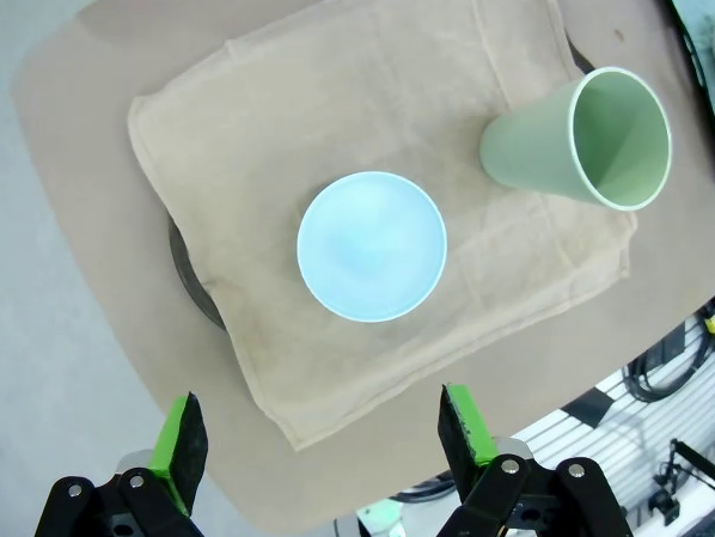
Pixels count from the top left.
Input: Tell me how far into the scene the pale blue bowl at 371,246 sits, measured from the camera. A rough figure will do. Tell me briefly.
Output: Maybe 0.37 m.
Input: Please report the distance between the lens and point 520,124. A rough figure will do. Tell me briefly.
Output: Somewhere near 0.29 m.
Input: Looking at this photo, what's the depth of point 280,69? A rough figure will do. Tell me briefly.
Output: That's 0.34 m.
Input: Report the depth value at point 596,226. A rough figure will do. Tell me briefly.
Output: Roughly 0.39 m from the viewpoint.
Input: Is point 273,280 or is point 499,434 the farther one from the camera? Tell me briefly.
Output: Point 499,434, I'd say.
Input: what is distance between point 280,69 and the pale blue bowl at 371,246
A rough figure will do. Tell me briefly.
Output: About 0.17 m, straight-line.
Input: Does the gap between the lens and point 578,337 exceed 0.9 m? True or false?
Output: False
